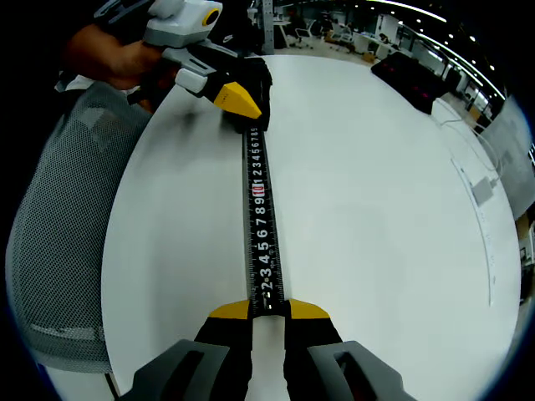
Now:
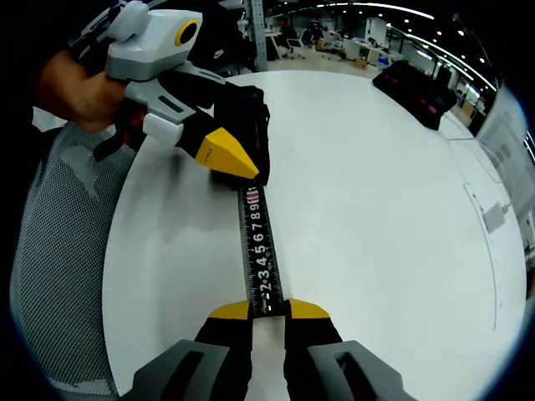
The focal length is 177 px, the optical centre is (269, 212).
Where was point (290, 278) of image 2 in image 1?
[282, 199]
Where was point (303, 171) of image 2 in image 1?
[298, 126]
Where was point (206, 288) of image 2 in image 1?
[207, 208]
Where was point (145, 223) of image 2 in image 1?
[158, 164]
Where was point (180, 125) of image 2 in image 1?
[205, 77]
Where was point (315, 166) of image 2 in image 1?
[309, 123]
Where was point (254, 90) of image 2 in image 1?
[261, 60]
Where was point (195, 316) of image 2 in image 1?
[193, 233]
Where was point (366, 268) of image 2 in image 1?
[351, 200]
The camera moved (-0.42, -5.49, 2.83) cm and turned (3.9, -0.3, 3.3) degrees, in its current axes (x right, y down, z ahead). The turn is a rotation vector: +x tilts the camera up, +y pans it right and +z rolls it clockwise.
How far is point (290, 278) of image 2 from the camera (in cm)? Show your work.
In image 1: (282, 199)
Lens distortion: small
With the camera's turn undone = (282, 199) rotated by (-3.9, 0.3, -3.3) degrees = (282, 210)
Parallax in y = 210 - 278 = -68 px
Pixels from centre = 210 - 212 = -2 px
Depth = (focal length * move down - pixels from centre * move ahead) / parallax = (177 * (-5.49) - (-2) * 2.83) / (-68) = (-971.73 - (-5.66)) / (-68) = -966.07 / (-68) = 14.2 cm
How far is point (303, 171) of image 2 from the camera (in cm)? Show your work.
In image 1: (298, 126)
Lens distortion: too large to triangulate
Estimated depth: about 18.9 cm
